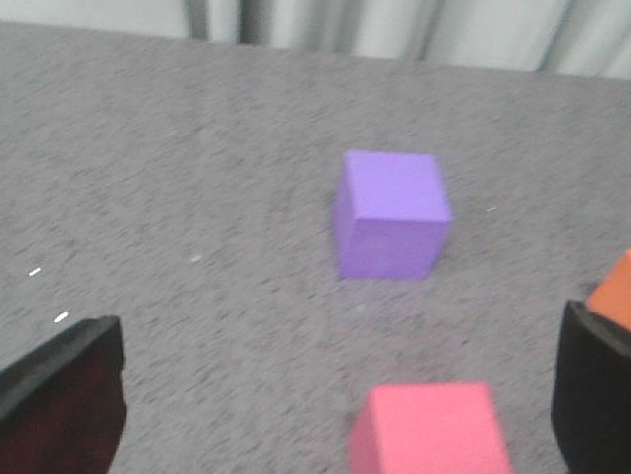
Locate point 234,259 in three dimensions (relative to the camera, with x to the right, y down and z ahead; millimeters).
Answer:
(-53, 15, 415)

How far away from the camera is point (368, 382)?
0.368 metres

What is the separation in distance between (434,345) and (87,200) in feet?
0.823

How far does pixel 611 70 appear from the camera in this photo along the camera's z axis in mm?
638

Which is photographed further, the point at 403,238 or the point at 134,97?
the point at 134,97

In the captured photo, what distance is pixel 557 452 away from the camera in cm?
35.4

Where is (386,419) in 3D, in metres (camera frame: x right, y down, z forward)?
(0.033, 0.084, 0.291)

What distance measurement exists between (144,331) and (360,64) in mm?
339

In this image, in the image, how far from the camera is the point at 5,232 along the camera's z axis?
1.330ft

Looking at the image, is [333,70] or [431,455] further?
[333,70]

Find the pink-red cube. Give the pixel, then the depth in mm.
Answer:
[433, 460], 281 mm

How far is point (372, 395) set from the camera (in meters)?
0.299

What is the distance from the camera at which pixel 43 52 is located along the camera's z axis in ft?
1.740

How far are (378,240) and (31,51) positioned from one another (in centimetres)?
34.9

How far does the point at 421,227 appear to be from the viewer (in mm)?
382

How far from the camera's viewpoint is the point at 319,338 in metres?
0.384

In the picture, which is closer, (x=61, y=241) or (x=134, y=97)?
(x=61, y=241)
